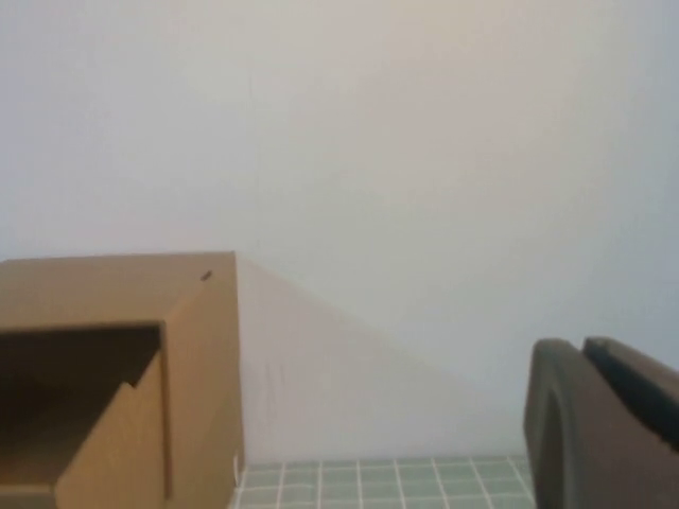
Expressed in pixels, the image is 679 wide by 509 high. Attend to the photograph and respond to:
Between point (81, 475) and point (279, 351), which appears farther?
point (279, 351)

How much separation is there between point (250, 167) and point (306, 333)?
219 mm

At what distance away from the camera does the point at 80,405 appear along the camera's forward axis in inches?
22.81

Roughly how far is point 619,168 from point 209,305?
50.5 centimetres

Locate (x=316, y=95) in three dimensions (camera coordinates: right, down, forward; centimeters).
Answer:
(-1.7, -19.4, 74.7)

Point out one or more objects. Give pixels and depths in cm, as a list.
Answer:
- pale wall (372, 138): 75.6 cm

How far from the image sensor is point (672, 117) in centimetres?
75.5

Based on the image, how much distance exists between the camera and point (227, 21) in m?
0.735

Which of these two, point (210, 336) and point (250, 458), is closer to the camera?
point (210, 336)

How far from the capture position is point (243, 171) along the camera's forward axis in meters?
0.766

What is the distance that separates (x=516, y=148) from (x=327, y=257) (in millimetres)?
258

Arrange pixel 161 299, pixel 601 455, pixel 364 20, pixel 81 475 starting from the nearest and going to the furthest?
1. pixel 601 455
2. pixel 81 475
3. pixel 161 299
4. pixel 364 20

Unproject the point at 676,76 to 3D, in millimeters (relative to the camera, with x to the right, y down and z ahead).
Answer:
(400, -215, 748)

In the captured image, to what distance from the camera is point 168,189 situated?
0.773 m

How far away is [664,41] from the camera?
29.25 inches

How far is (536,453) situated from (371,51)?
686mm

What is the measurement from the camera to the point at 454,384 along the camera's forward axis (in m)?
0.821

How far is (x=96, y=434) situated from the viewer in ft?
1.119
